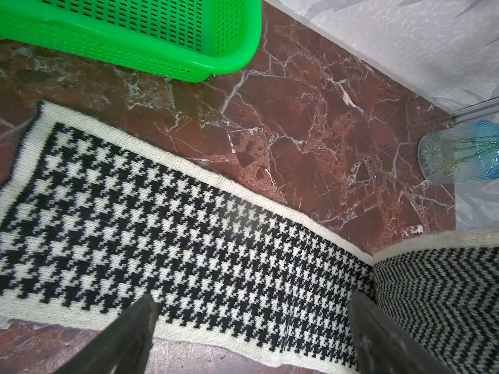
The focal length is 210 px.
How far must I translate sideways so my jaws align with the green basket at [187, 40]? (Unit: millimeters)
89 millimetres left.
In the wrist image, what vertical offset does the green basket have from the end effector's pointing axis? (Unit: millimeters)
125 millimetres up.
